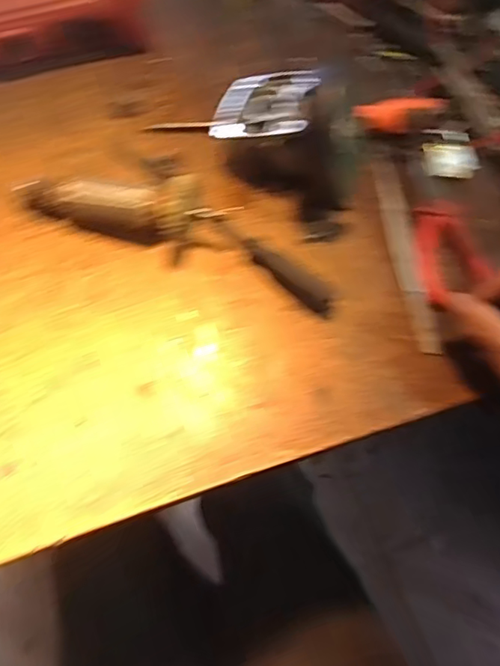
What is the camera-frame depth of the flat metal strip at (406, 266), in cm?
41.6
